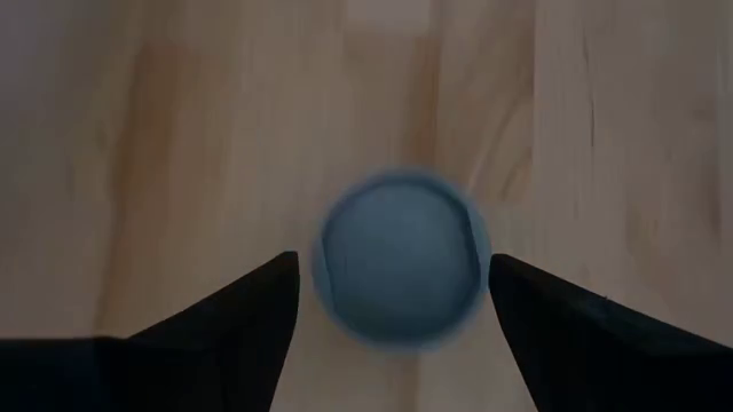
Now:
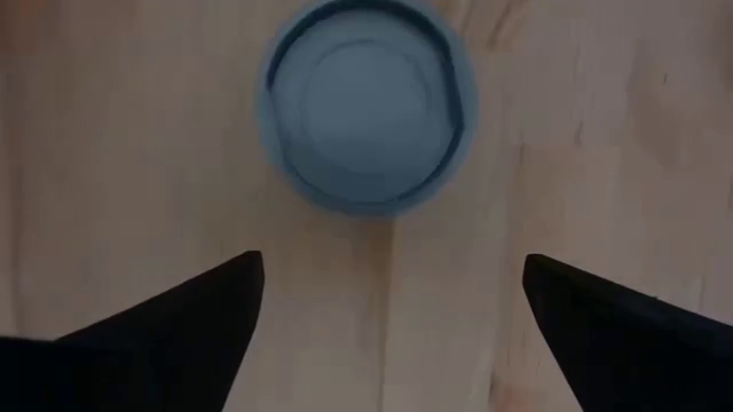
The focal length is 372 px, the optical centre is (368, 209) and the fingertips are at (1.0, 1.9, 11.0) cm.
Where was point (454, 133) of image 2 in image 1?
[473, 276]
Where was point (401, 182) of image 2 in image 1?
[426, 322]
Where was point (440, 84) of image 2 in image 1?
[459, 236]
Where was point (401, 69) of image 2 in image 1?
[427, 224]
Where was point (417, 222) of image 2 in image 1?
[440, 361]
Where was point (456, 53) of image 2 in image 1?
[471, 211]
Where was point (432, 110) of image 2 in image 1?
[453, 257]
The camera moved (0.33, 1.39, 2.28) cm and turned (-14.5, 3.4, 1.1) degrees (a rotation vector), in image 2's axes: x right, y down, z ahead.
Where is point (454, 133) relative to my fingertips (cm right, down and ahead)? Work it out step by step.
Same point in image 1: (473, 276)
Lens distortion: small
Corrected for the turn = (473, 276) rotated by (14.5, -3.4, -1.1) degrees = (449, 179)
Shift in y = 179 - 133 = 46 px
Pixels from centre = 179 - 209 = -30 px
Depth = (focal length * move down - pixels from centre * move ahead) / shift = (372 * 1.39 - (-30) * 2.28) / 46 = (517.08 - (-68.4)) / 46 = 585.48 / 46 = 12.7 cm
Right of the camera = (x - centre x) * depth / focal length = (454 - 368) * 12.7 / 372 = 2.9 cm
Down from the camera = (y - centre y) * depth / focal length = (133 - 209) * 12.7 / 372 = -2.6 cm
Offset = (right, down, depth) - fingertips = (2.9, -2.6, 12.7) - (1.0, 1.9, 11.0) = (1.9, -4.5, 1.7) cm
Would the fingertips close on that exact spot? no
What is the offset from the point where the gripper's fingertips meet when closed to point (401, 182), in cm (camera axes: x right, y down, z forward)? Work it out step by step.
Same point in image 1: (426, 322)
Lens distortion: small
Corrected for the turn = (426, 322) rotated by (14.5, -3.4, -1.1) degrees = (403, 223)
Shift in y = 223 - 182 = 41 px
Pixels from centre = 223 - 209 = 14 px
Depth = (focal length * move down - pixels from centre * move ahead) / shift = (372 * 1.39 - 14 * 2.28) / 41 = (517.08 - 31.92) / 41 = 485.16 / 41 = 11.8 cm
Right of the camera = (x - centre x) * depth / focal length = (401 - 368) * 11.8 / 372 = 1.0 cm
Down from the camera = (y - centre y) * depth / focal length = (182 - 209) * 11.8 / 372 = -0.9 cm
Offset = (right, down, depth) - fingertips = (1.0, -0.9, 11.8) - (1.0, 1.9, 11.0) = (0.0, -2.8, 0.8) cm
Would the fingertips close on that exact spot? no
